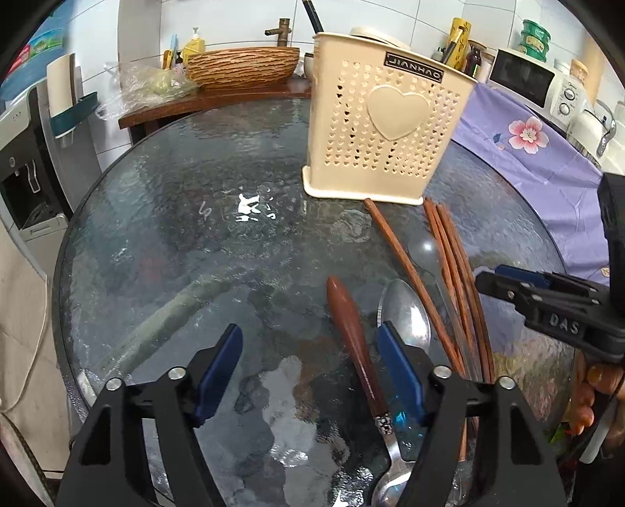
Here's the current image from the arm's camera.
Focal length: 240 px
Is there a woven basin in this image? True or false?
True

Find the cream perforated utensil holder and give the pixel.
x=383, y=117

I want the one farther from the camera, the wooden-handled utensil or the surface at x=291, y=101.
The surface at x=291, y=101

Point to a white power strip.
No white power strip in this image

